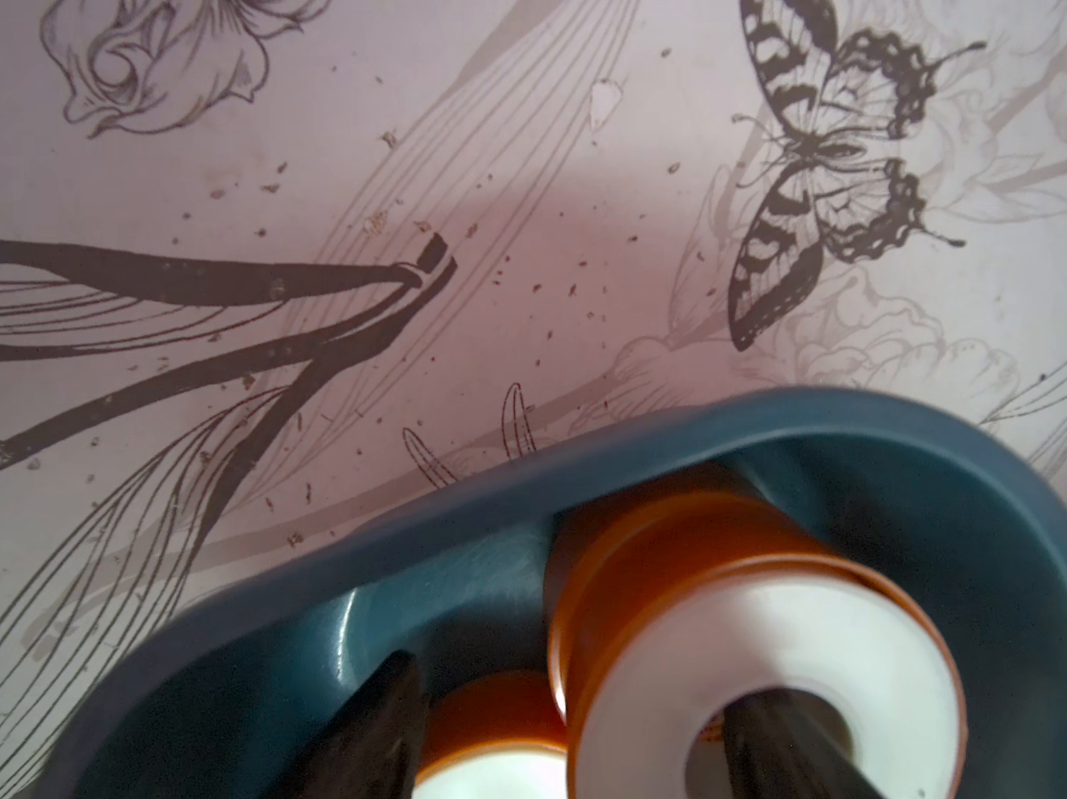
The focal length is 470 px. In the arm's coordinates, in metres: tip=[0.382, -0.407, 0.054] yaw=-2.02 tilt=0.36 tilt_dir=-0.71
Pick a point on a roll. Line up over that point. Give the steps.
Roll: at (492, 757)
Where the gripper would land: (576, 681)
Offset right in the image ≈ -0.018 m
Offset up in the image ≈ -0.020 m
Image right, in the arm's axes = (cos(yaw), sin(yaw)) = (cos(-2.02), sin(-2.02)) = (-0.434, -0.901)
Image up, in the arm's axes = (-sin(yaw), cos(yaw)) = (0.901, -0.434)
Move = offset right × image right + offset up × image up = -0.018 × (-0.434, -0.901) + (-0.020) × (0.901, -0.434) = (-0.010, 0.025) m
New position = tip + move = (0.382, -0.407) + (-0.010, 0.025) = (0.372, -0.382) m
Distance to move = √((-0.010)² + 0.025²) = 0.027 m
Lined up already (within 0.02 m)? 0.027 ≥ 0.02, so no
